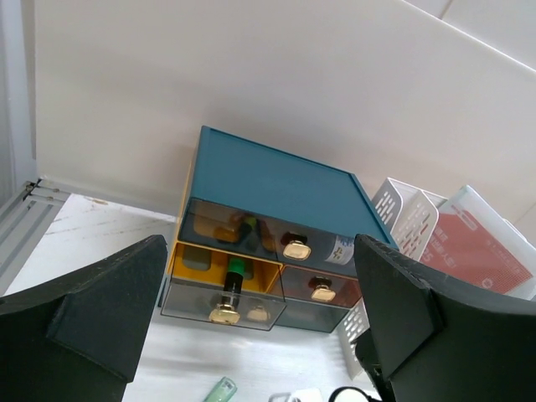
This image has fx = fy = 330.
Operator: In the approach direction, what's the distance between the fingertips and the green highlighter located at (224, 389) in mm? Tell me briefly.
Robot: 5 millimeters forward.
Operator: sideways move needed to align with the green highlighter located at (224, 389) in mm? Tell me briefly.
Robot: Maybe 59 millimeters to the left.
